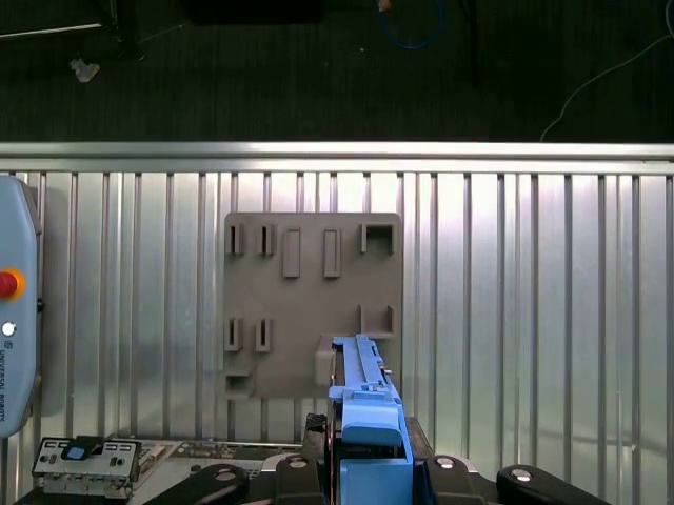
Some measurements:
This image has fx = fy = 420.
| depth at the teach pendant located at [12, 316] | 46 centimeters. |
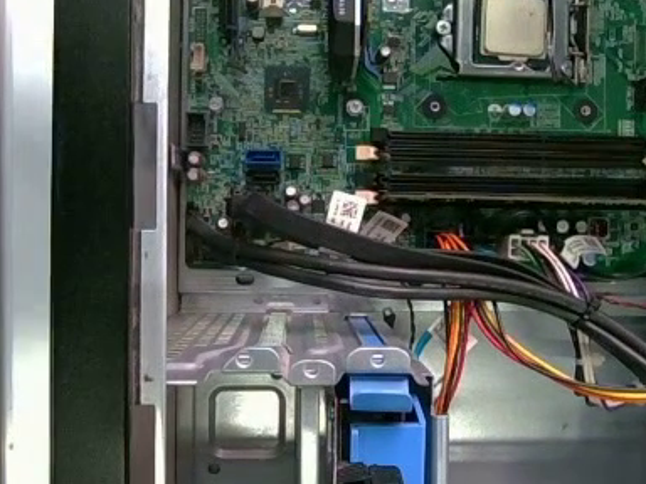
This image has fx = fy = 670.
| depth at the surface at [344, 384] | 19 centimeters. |
